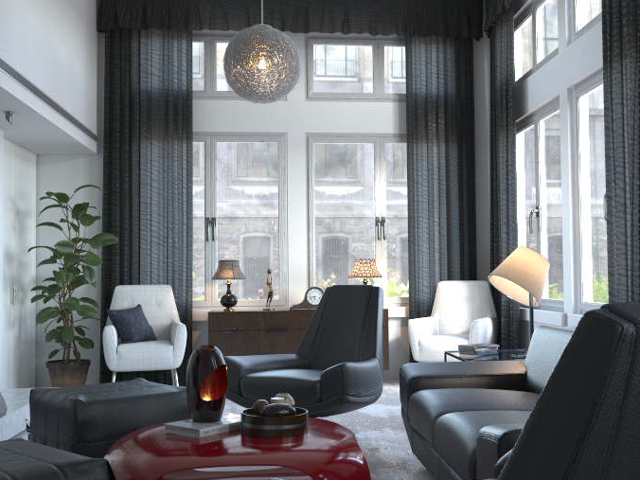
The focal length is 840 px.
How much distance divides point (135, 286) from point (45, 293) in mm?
671

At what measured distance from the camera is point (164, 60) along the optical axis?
273 inches

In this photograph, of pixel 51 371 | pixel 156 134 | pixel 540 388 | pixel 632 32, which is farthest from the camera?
pixel 156 134

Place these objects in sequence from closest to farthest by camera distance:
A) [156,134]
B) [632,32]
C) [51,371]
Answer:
[632,32] → [51,371] → [156,134]

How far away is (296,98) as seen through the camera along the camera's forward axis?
7.12m

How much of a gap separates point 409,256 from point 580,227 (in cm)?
194

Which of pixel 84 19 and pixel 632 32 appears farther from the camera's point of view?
pixel 84 19

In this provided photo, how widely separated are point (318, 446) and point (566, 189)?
3201 millimetres

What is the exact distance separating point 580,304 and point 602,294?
299 millimetres

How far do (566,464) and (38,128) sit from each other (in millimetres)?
5144

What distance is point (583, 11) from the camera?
5.27 meters

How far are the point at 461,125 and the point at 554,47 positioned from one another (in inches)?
53.8

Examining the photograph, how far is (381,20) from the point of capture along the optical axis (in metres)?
7.02

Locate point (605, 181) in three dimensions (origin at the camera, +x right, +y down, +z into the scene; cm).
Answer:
(171, -35, 493)

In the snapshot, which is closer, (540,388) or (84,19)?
(540,388)

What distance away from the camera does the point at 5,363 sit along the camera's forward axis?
615 centimetres

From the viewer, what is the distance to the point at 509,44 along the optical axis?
636 centimetres

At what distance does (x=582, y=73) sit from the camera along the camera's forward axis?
513 centimetres

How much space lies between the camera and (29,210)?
679 centimetres

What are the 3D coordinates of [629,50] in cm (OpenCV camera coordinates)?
(159, -97, 421)

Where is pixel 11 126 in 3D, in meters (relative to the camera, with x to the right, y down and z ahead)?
(-2.03, -0.75, 5.70)

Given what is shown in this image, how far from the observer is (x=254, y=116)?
7092 mm

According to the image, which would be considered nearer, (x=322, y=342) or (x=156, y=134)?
(x=322, y=342)
